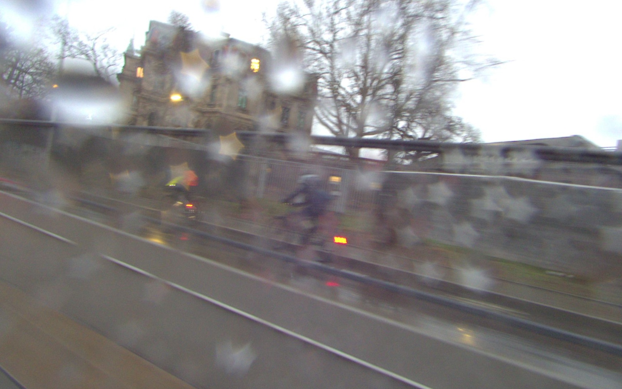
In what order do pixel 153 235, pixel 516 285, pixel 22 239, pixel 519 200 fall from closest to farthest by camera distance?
pixel 153 235 < pixel 22 239 < pixel 516 285 < pixel 519 200

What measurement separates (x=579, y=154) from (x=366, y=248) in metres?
31.4

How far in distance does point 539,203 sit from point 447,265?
2.83 metres

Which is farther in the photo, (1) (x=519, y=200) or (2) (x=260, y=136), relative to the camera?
(2) (x=260, y=136)

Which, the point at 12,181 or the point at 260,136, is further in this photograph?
the point at 260,136

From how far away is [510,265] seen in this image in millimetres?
8735

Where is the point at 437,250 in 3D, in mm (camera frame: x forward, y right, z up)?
(9428, 3353, -1436)

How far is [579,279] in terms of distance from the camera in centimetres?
787

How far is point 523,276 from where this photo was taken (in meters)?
8.07

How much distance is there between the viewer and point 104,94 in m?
36.6

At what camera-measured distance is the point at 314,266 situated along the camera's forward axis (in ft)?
22.3

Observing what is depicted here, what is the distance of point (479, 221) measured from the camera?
32.0ft

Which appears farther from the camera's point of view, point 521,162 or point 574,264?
point 521,162

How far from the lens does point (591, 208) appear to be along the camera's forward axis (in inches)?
330

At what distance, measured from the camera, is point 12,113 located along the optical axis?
21.6 meters

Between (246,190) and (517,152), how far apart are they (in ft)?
103

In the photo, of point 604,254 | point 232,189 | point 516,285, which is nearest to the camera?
point 516,285

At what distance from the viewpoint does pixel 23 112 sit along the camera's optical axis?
2075 centimetres

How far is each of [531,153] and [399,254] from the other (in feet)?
103

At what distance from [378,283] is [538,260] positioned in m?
4.01

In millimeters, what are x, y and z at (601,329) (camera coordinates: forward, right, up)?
(5544, 4583, -2054)

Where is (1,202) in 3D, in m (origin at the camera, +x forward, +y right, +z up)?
(4.87, -4.22, -0.11)

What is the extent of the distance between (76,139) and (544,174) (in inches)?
1428
